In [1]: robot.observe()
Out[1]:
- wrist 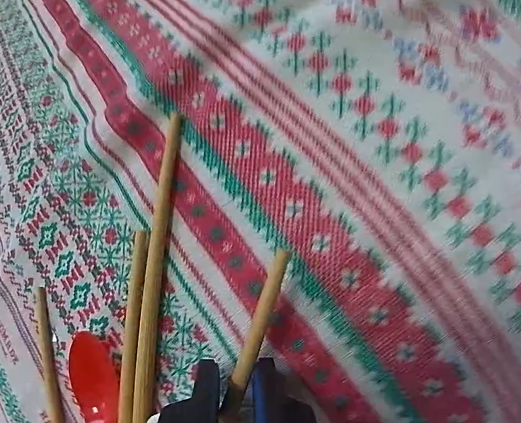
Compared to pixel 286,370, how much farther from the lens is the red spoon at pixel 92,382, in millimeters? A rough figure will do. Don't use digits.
Twenty millimetres.
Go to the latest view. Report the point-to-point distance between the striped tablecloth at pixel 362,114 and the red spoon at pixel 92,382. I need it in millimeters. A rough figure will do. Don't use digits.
One hundred forty-nine millimetres.
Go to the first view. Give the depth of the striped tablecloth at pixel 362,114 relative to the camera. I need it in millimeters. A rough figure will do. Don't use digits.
One hundred twenty-five millimetres.
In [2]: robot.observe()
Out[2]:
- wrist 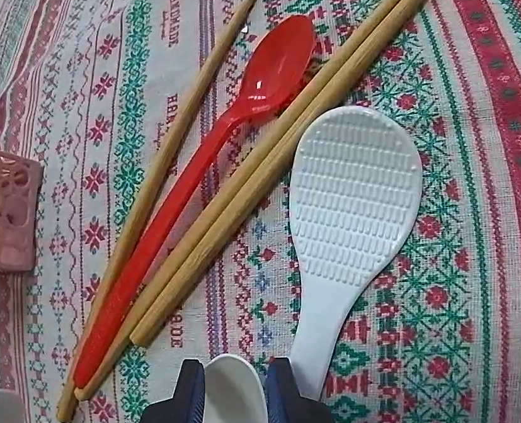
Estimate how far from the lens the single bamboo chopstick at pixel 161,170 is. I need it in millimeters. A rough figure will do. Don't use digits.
One hundred sixty-three millimetres.
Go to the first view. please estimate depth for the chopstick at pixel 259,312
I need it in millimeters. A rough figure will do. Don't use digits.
One hundred twenty-three millimetres.
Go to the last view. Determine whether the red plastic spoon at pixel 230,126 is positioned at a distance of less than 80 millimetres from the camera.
No.
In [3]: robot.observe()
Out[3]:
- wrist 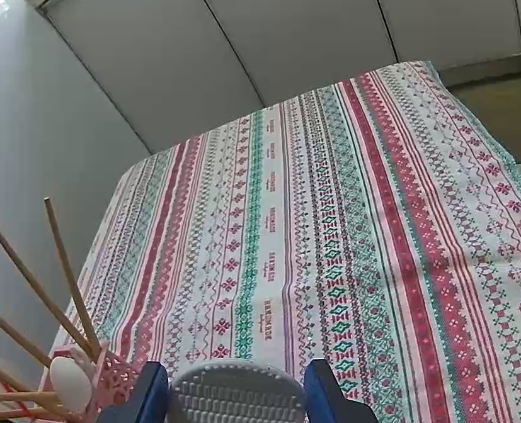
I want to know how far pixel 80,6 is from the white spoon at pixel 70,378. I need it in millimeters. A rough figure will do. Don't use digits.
One thousand eighteen millimetres.
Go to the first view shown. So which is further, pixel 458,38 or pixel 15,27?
Pixel 15,27.
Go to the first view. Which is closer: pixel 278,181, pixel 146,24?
Pixel 278,181.
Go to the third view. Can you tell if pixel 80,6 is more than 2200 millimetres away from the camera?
No.
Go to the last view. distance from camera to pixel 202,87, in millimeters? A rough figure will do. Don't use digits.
One thousand seventy-six millimetres.
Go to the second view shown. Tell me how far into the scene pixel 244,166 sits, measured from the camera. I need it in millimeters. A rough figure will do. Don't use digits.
One hundred forty-two millimetres.
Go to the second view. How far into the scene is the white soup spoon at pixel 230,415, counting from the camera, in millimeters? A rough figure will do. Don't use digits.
One hundred thirty-one millimetres.
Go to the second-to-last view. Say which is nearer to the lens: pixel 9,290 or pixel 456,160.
Pixel 456,160.
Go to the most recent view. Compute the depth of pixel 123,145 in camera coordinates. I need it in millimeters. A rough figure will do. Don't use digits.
One thousand one hundred six millimetres.
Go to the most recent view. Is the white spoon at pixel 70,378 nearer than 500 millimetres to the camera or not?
Yes.
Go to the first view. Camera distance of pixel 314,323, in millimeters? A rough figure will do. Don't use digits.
One hundred twenty millimetres.
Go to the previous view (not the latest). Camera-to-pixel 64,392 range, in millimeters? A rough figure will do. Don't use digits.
One hundred sixty-three millimetres.
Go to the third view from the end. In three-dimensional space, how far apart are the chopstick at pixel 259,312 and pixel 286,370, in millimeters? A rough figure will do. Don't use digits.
Twenty-two millimetres.
